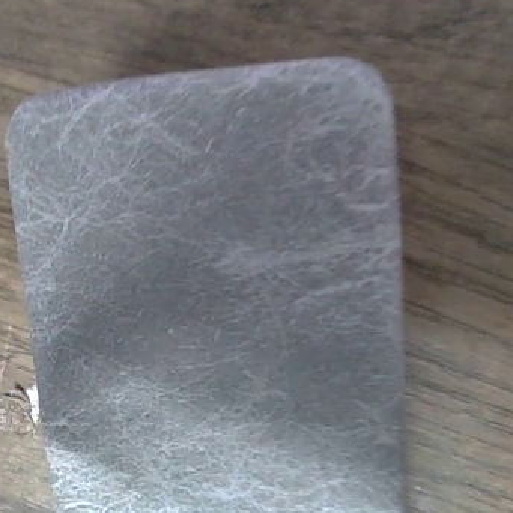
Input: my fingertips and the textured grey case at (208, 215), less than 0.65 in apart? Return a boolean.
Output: False
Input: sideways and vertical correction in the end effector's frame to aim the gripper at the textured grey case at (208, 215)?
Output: Left: 0.3 in and up: 1.5 in
